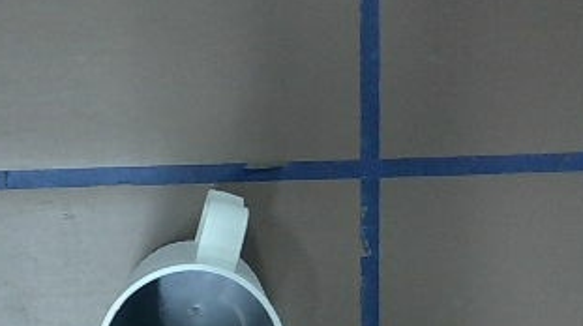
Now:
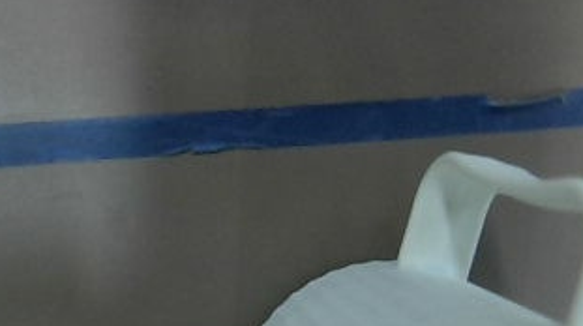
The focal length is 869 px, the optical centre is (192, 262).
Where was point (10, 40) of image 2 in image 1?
[22, 133]
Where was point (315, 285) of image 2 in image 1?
[160, 250]
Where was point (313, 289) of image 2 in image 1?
[158, 251]
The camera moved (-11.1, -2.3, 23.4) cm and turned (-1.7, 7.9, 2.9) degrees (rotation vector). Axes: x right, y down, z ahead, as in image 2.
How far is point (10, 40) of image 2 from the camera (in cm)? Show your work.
Same point in image 1: (22, 133)
Lens distortion: small
With the camera's turn undone = (22, 133) rotated by (1.7, -7.9, -2.9) degrees = (-115, 113)
Shift in x = -115 - 10 = -125 px
Pixels from centre = -115 - 192 = -307 px
Depth = (focal length * move right - pixels from centre * move ahead) / shift = (869 * (-11.1) - (-307) * 23.4) / (-125) = (-9645.9 - (-7183.8)) / (-125) = -2462.1 / (-125) = 19.7 cm
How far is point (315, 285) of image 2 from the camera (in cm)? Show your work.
Same point in image 1: (160, 250)
Lens distortion: small
With the camera's turn undone = (160, 250) rotated by (1.7, -7.9, -2.9) degrees = (37, 229)
Shift in x = 37 - 315 = -278 px
Pixels from centre = 37 - 192 = -155 px
Depth = (focal length * move right - pixels from centre * move ahead) / shift = (869 * (-11.1) - (-155) * 23.4) / (-278) = (-9645.9 - (-3627)) / (-278) = -6018.9 / (-278) = 21.7 cm
